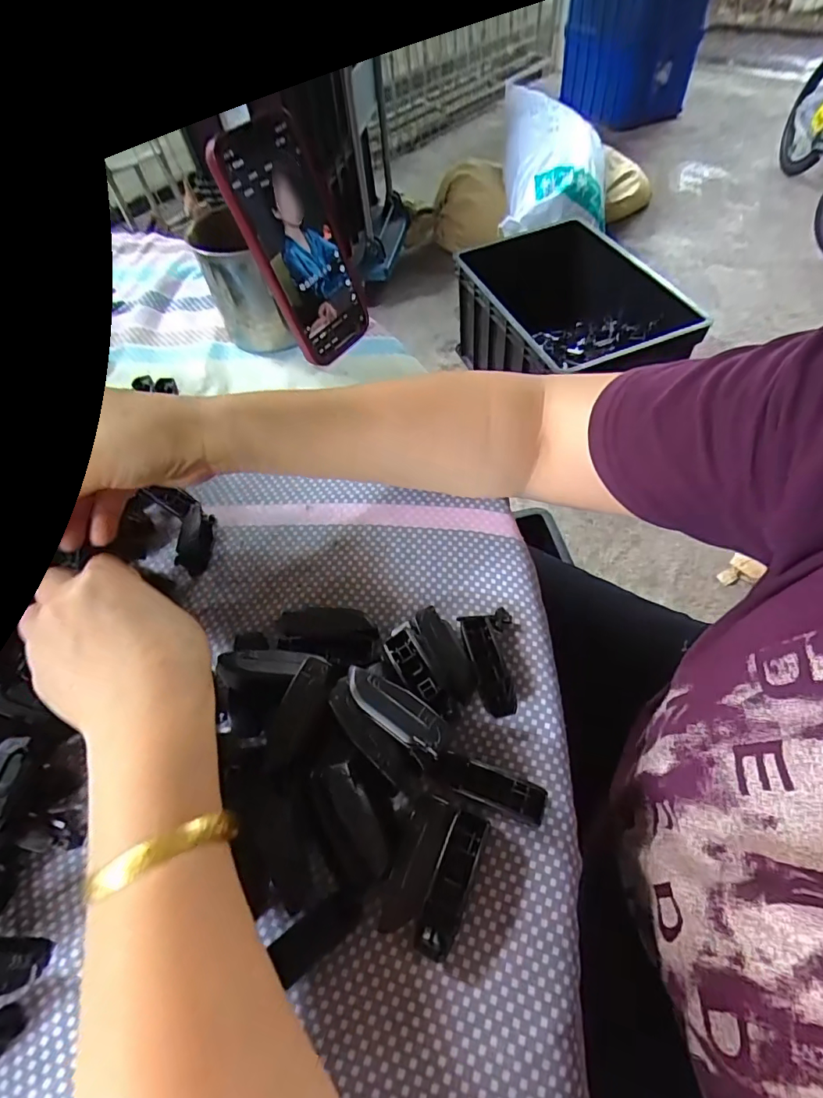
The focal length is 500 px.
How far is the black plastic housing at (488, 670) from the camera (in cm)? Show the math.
Edges: (483, 614), (506, 717)
Actual size parallel to the image plane ≈ 5.7 cm
Size in pixels = √((506 - 483)² + (717 - 614)²) = 106 px
Distance from the camera = focal length · actual size / size in pixels = 500 · 5.7 / 106 = 26.9 cm
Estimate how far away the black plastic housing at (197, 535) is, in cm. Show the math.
Edges: (201, 506), (187, 574)
Actual size parallel to the image plane ≈ 4.6 cm
Size in pixels = √((201 - 187)² + (574 - 506)²) = 69 px
Distance from the camera = focal length · actual size / size in pixels = 500 · 4.6 / 69 = 33.3 cm
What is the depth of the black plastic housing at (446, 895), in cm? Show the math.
Edges: (477, 816), (427, 957)
Actual size parallel to the image plane ≈ 6.7 cm
Size in pixels = √((477 - 427)² + (957 - 816)²) = 150 px
Distance from the camera = focal length · actual size / size in pixels = 500 · 6.7 / 150 = 22.3 cm
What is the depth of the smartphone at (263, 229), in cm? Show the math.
Edges: (240, 125), (348, 350)
Actual size parallel to the image plane ≈ 19.4 cm
Size in pixels = √((348 - 240)² + (350 - 125)²) = 250 px
Distance from the camera = focal length · actual size / size in pixels = 500 · 19.4 / 250 = 38.8 cm
